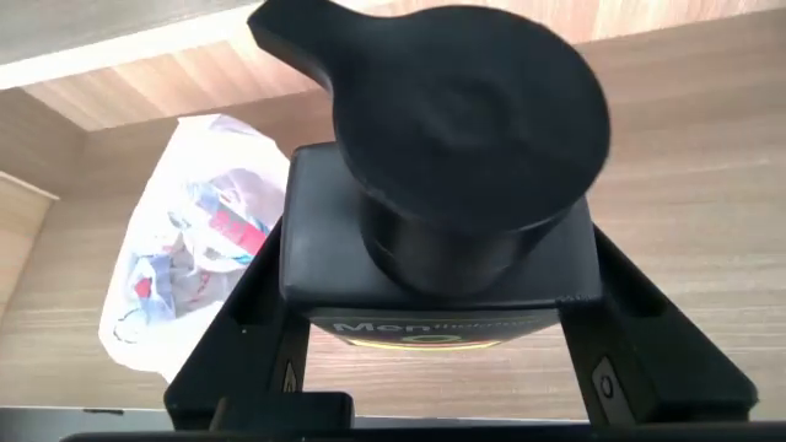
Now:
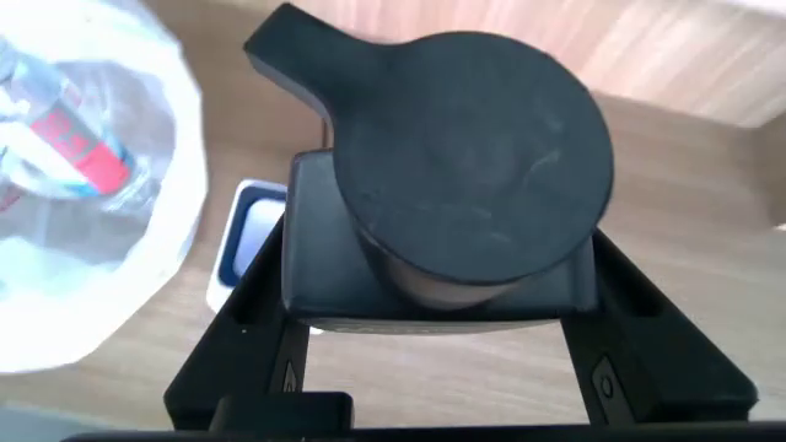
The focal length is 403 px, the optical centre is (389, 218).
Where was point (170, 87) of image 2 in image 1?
[277, 170]
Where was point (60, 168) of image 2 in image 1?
[229, 248]
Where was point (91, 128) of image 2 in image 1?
[239, 214]
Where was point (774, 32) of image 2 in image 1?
out of view
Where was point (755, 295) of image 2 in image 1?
out of view
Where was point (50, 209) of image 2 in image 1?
[227, 279]
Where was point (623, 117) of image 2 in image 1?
[655, 48]
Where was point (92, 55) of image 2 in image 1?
[226, 167]
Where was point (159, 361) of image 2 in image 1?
[325, 366]
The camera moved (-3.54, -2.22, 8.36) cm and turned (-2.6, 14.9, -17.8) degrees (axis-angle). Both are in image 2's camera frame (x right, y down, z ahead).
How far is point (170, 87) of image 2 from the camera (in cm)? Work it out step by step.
Match in image 1: (277, 170)
Lens distortion: small
With the camera's turn undone = (277, 170) rotated by (2.6, -14.9, 17.8) degrees = (179, 92)
Shift in x = 179 - 170 = 9 px, too small to triangulate
Estimated depth: about 32.6 cm
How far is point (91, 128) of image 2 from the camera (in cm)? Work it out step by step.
Match in image 1: (239, 214)
Lens distortion: small
With the camera's turn undone = (239, 214) rotated by (2.6, -14.9, 17.8) degrees = (118, 124)
Shift in x = 118 - 91 = 27 px
Pixels from centre = 118 - 389 = -271 px
Depth = (focal length * move right - pixels from centre * move ahead) / shift = (403 * (-3.54) - (-271) * 8.36) / 27 = (-1426.62 - (-2265.56)) / 27 = 838.94 / 27 = 31.1 cm
